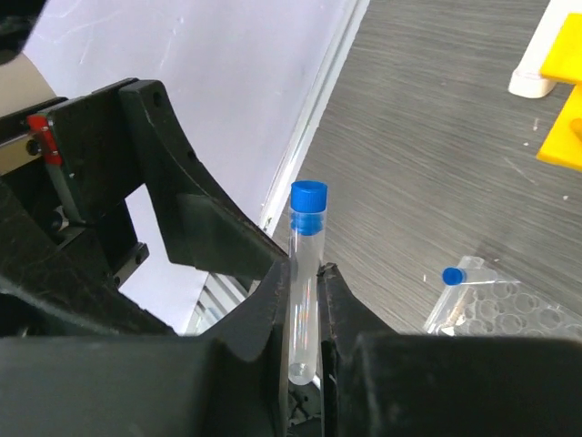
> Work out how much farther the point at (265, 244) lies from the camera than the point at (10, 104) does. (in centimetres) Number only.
5.1
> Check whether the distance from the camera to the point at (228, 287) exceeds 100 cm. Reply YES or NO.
NO
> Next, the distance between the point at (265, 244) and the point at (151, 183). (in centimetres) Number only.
6.6
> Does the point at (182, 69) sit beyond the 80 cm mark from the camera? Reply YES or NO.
NO
